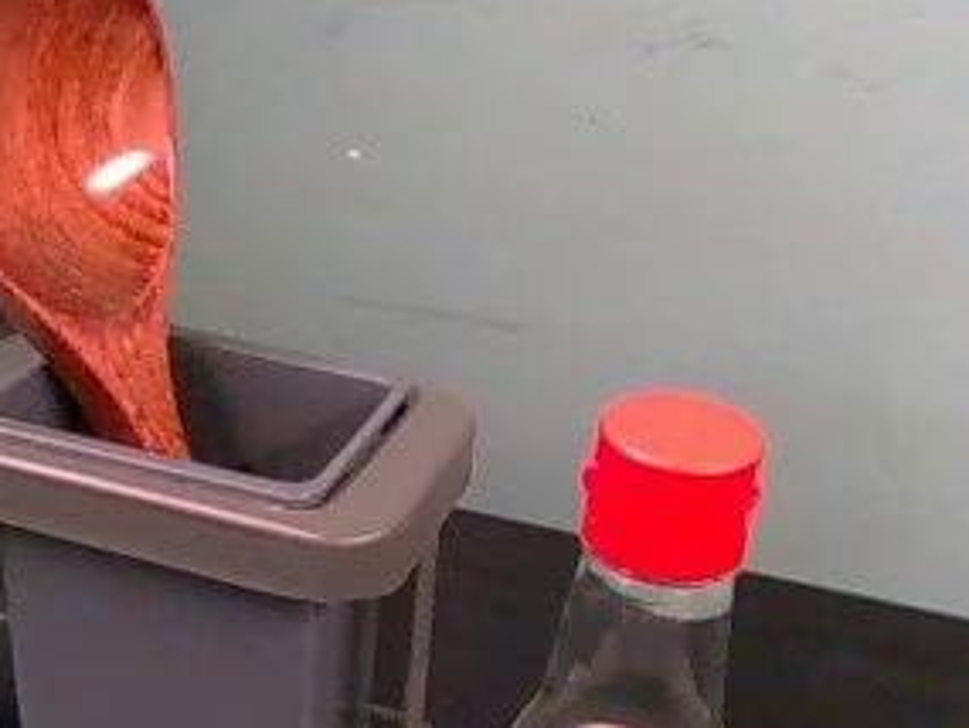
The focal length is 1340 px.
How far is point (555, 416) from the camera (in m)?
0.840
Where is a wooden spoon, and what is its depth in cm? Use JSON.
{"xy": [35, 113], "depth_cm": 23.0}
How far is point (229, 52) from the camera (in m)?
0.769
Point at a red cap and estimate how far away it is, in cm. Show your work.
Location: (671, 481)
Edges: (585, 480), (758, 496)
Apparent size = √((758 - 585)² + (496 - 480)²) = 174 px
Physical size ≈ 2.9 cm
Distance from the camera = focal length · physical size / apparent size = 1340 · 2.9 / 174 = 22.3 cm
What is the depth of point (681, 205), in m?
0.755
